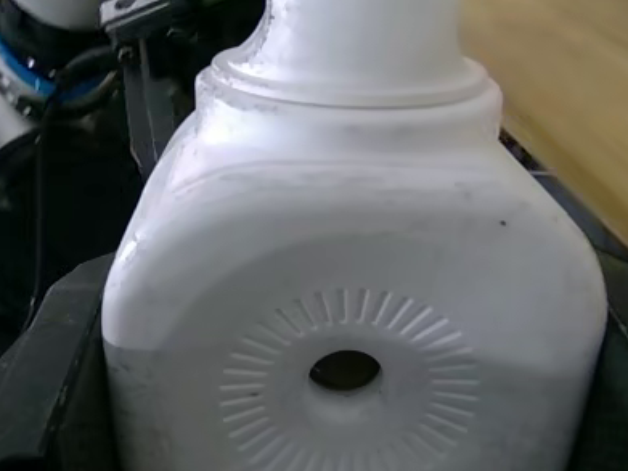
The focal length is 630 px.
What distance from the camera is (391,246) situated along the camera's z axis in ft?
0.21

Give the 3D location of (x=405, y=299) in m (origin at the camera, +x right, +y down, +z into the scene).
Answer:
(0.010, 0.007, 0.067)

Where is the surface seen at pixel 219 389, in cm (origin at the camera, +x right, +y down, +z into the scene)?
(-1.1, 1.7, 7.1)

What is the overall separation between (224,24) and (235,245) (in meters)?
0.11

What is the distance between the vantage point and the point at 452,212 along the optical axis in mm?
63

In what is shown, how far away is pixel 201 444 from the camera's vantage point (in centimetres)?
7.5

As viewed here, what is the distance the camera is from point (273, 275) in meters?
0.07

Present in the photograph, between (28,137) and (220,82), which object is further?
(28,137)

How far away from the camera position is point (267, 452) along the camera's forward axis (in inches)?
3.01

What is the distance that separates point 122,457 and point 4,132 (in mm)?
252

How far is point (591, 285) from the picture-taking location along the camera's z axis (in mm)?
69

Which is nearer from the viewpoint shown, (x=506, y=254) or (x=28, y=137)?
(x=506, y=254)

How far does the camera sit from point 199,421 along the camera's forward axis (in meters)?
0.07

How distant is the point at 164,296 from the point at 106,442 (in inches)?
0.84

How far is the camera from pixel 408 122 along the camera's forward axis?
0.07 m

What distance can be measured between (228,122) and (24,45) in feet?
0.78

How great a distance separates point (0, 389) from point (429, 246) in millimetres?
46

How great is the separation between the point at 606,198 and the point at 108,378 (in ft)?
0.88

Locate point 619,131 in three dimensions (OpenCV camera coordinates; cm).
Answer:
(13.8, -4.7, 28.7)

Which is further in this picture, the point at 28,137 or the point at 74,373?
the point at 28,137

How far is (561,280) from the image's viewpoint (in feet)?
0.22
